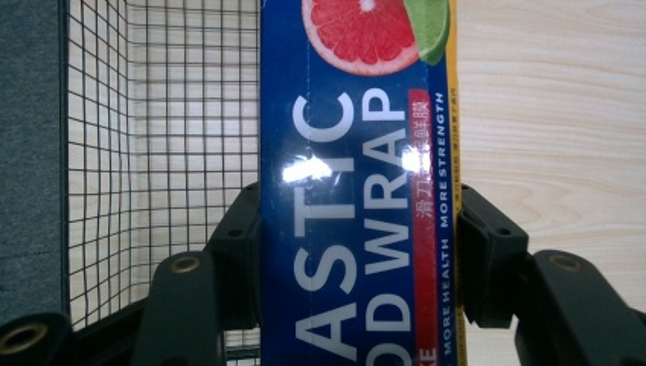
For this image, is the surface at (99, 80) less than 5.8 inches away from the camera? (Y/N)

N

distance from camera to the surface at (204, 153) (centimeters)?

I'd estimate 24.5 centimeters.

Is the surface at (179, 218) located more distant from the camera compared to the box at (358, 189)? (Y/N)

Y

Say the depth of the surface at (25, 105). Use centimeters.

The camera is 84.6 centimeters from the surface at (25, 105).

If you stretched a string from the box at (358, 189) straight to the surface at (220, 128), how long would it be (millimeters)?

About 191 millimeters.

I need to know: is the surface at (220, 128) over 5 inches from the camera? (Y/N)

Y

